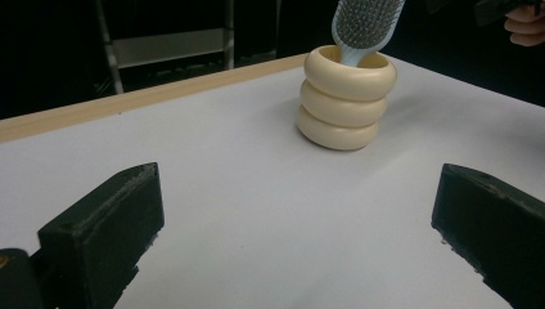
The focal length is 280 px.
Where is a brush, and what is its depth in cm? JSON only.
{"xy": [365, 18], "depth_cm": 28.5}
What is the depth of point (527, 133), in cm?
42.1
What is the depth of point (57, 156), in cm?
28.1
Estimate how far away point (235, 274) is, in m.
0.201
